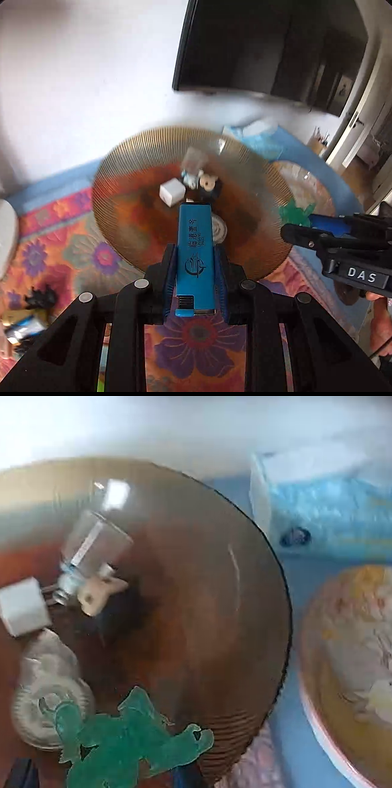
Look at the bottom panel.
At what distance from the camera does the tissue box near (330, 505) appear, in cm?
About 32 cm
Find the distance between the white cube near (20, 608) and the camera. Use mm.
About 253 mm
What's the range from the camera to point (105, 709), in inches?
About 9 in
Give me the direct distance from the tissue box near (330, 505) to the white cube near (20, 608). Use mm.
About 245 mm
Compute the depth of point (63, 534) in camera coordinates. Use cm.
About 30 cm
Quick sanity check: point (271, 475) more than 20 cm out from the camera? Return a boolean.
True
